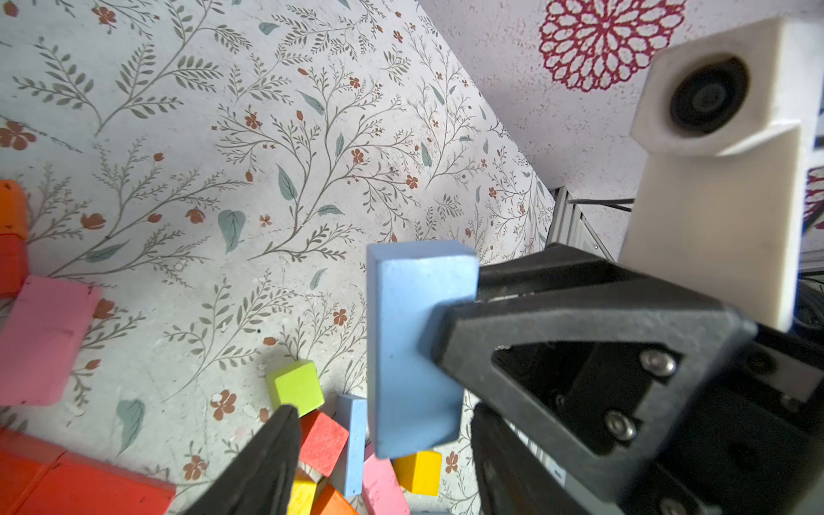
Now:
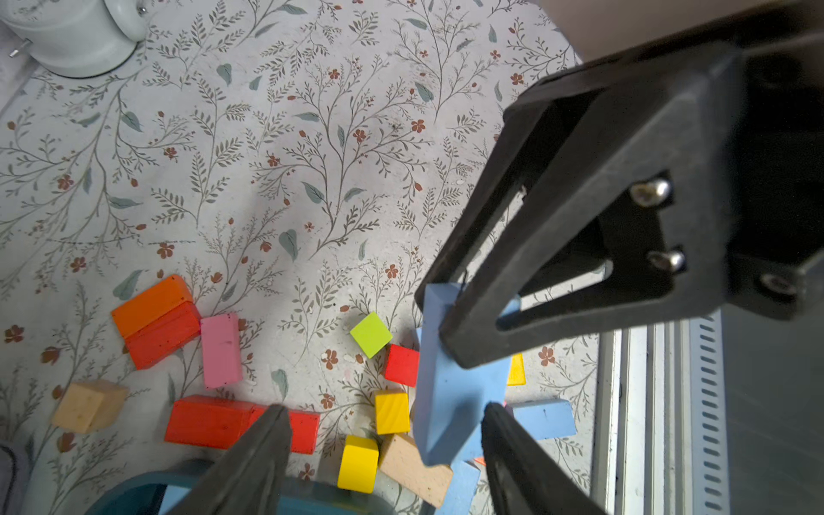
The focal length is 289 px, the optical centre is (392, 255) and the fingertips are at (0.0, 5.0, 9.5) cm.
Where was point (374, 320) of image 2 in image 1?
[309, 369]
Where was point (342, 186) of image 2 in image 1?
[321, 196]
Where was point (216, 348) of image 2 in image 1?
[34, 333]
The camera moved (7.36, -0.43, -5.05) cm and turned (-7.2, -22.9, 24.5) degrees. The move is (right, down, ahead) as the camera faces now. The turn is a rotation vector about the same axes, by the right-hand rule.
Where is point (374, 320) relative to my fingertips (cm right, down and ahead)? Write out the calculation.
Same point in image 1: (309, 369)
Lens distortion: small
Without the rotation = (309, 369) rotated by (7.2, 22.9, -24.5) degrees = (469, 328)
Parallax in x = 469 − 374 = 95 px
Pixels from centre = 469 − 392 = 77 px
Depth = (focal length × move right − pixels from centre × move ahead) ÷ parallax = (289 × 7.36 − 77 × (-5.05)) ÷ 95 = (2127.04 − (-388.85)) ÷ 95 = 2515.89 ÷ 95 = 26.5 cm
Right of the camera ≈ -1.6 cm
Down from the camera ≈ 5.6 cm
Offset = (right, down, depth) − fingertips = (-1.6, 5.6, 26.5) − (0.0, 5.0, 9.5) = (-1.6, 0.6, 17.0) cm
Between the fingers? no
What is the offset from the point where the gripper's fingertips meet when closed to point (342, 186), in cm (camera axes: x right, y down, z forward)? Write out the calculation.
Same point in image 1: (321, 196)
Lens distortion: small
Without the rotation = (321, 196) rotated by (7.2, 22.9, -24.5) degrees = (409, 171)
Parallax in x = 409 − 342 = 67 px
Pixels from centre = 409 − 392 = 17 px
Depth = (focal length × move right − pixels from centre × move ahead) ÷ parallax = (289 × 7.36 − 17 × (-5.05)) ÷ 67 = (2127.04 − (-85.85)) ÷ 67 = 2212.89 ÷ 67 = 33.0 cm
Right of the camera ≈ -5.6 cm
Down from the camera ≈ -7.4 cm
Offset = (right, down, depth) − fingertips = (-5.6, -7.4, 33.0) − (0.0, 5.0, 9.5) = (-5.6, -12.4, 23.5) cm
Between the fingers? no
